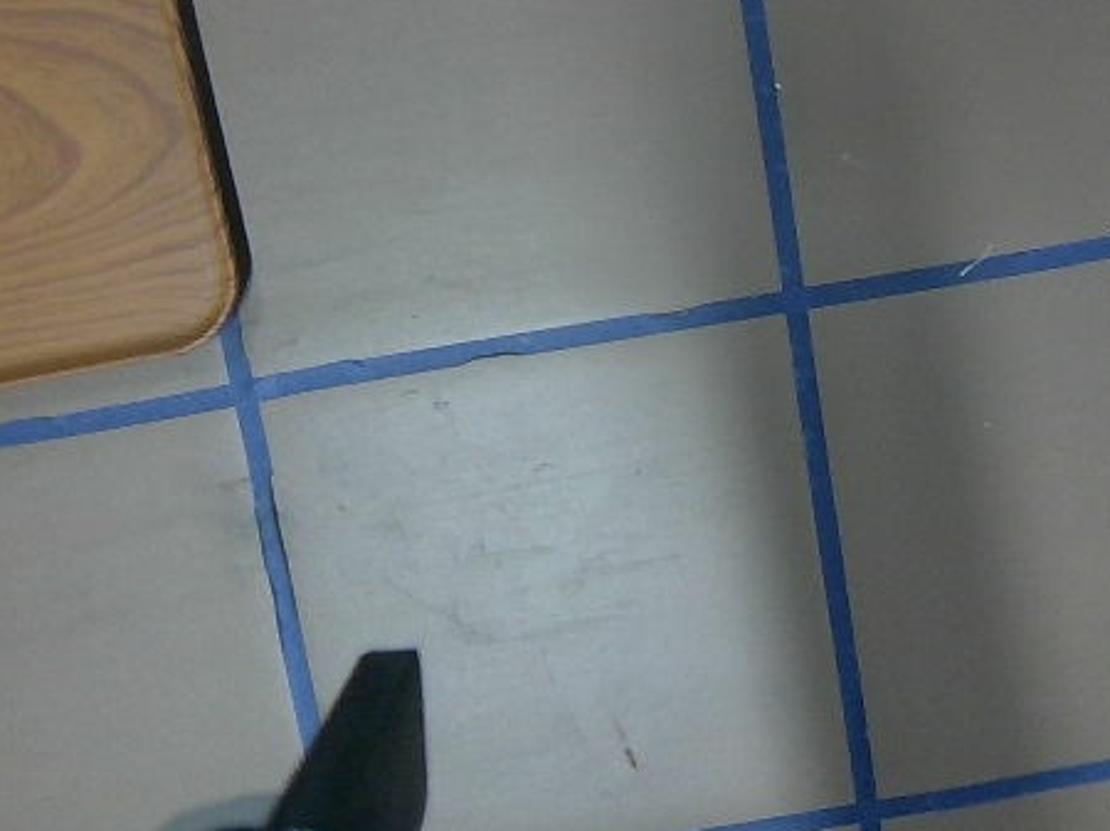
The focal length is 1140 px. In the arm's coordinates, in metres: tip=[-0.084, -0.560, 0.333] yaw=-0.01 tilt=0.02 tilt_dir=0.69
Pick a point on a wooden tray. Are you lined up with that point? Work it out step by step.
Wooden tray: pixel (53, 196)
Spot straight below the gripper: (694, 323)
Gap right in the image: about -0.269 m
Gap up in the image: about 0.057 m
Image right, in the arm's axes = (cos(yaw), sin(yaw)) = (cos(-0.01), sin(-0.01)) = (1.000, -0.010)
Image up, in the arm's axes = (-sin(yaw), cos(yaw)) = (0.010, 1.000)
Move = gap right * image right + gap up * image up = -0.269 * (1.000, -0.010) + 0.057 * (0.010, 1.000) = (-0.268, 0.060) m
Goal = tip + move = (-0.084, -0.560) + (-0.268, 0.060) = (-0.352, -0.500) m
Distance to move = sqrt((-0.268)^2 + 0.060^2) = 0.275 m
Lined up (within 0.02 m)? 0.275 >= 0.02, so no
